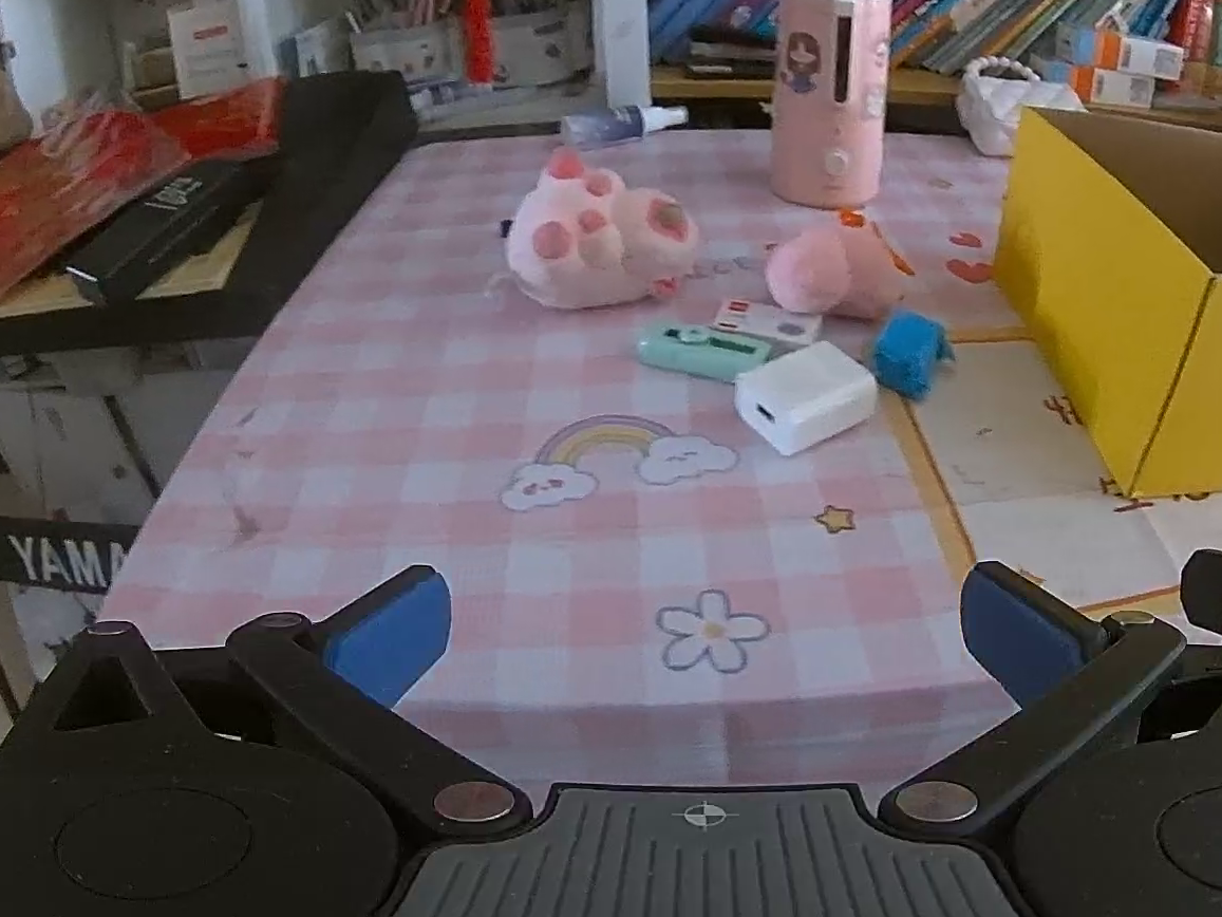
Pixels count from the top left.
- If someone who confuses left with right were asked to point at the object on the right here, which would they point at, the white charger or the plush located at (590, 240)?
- the plush
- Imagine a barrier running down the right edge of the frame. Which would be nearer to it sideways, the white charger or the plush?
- the white charger
